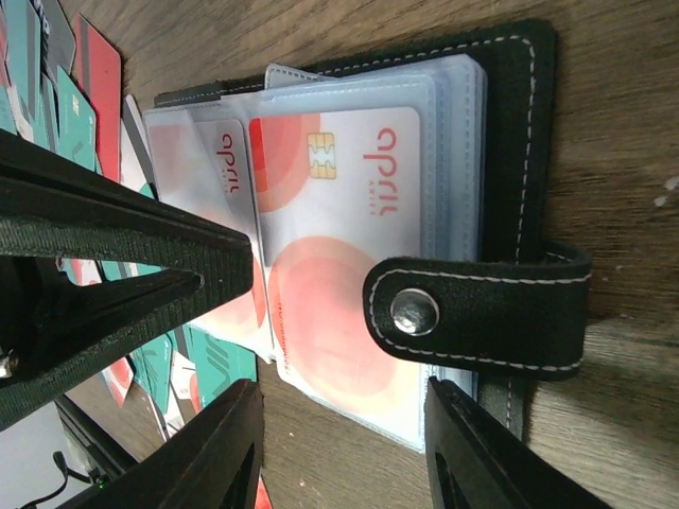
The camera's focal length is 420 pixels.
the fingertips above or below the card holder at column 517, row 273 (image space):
below
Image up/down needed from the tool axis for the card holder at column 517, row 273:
up
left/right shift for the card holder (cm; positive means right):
2.9
